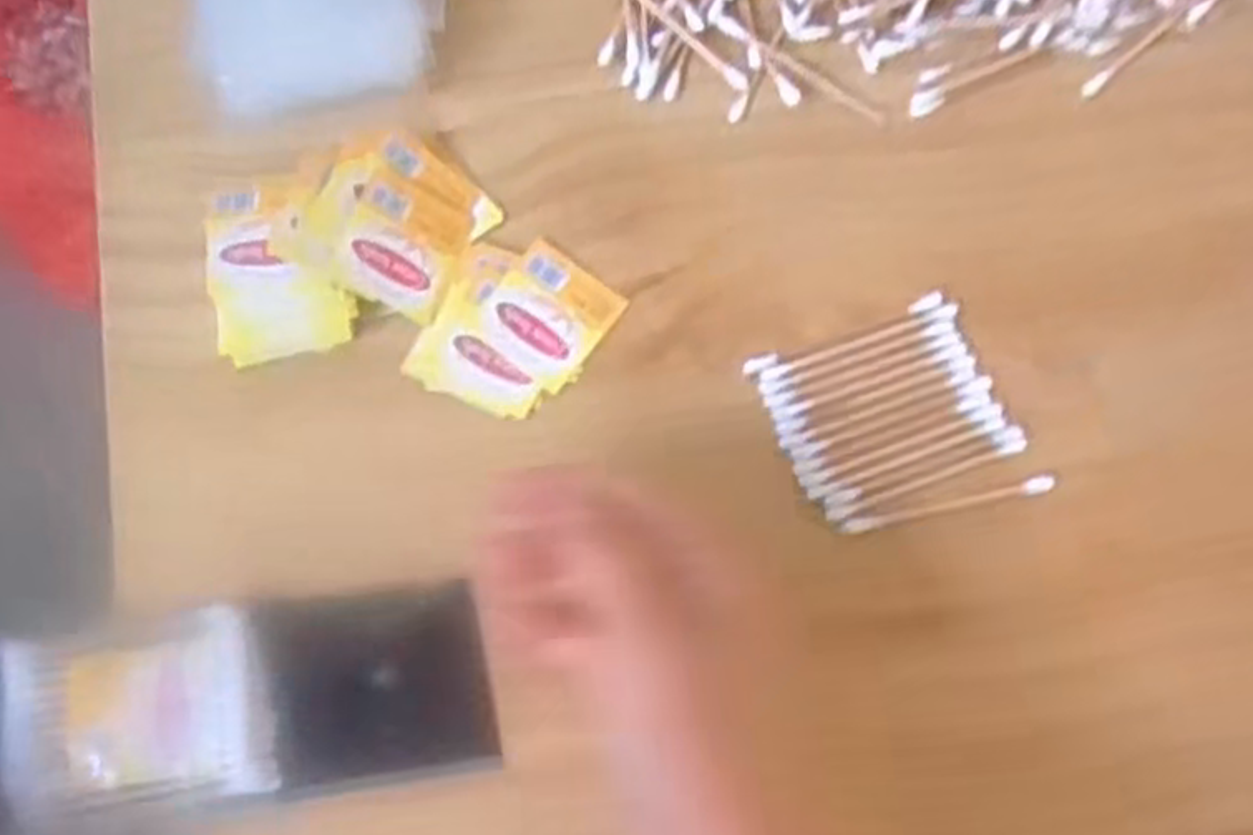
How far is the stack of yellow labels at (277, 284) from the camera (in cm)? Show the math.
Opposite edges: (255, 184), (291, 358)
Actual span: about 5.9 cm
Span in pixels = sqrt((291 - 255)^2 + (358 - 184)^2) = 178 px
Focal length: about 1190 px
Depth = focal length * actual span / span in pixels = 1190 * 5.9 / 178 = 39.4 cm
